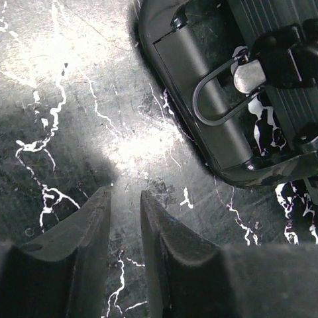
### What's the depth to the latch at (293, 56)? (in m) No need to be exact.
approximately 0.15m

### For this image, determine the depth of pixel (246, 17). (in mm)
approximately 165mm

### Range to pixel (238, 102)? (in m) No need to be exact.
approximately 0.18m

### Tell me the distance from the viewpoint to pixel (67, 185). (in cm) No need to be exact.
approximately 16cm

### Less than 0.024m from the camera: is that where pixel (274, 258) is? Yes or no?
no

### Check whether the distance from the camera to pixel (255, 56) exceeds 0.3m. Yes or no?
no

